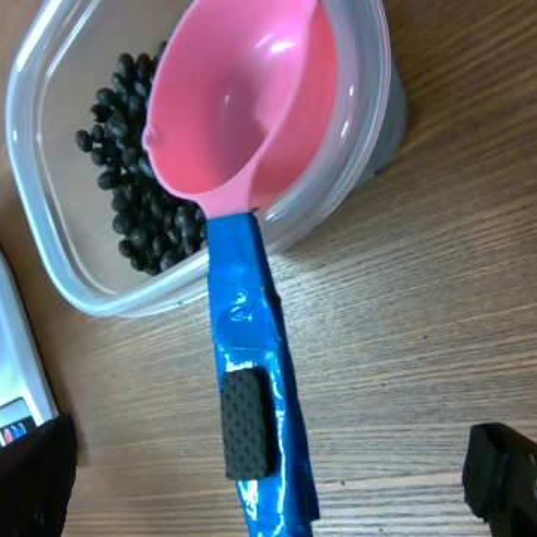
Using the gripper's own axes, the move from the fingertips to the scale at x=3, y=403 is 21.0cm left, 17.4cm down and 21.6cm forward.
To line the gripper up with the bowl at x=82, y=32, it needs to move 7.5cm left.
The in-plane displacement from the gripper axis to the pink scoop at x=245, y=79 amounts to 1.3cm left and 6.0cm up.
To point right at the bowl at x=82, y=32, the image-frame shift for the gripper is up.
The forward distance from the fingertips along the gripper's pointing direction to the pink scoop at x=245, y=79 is 11.5cm.
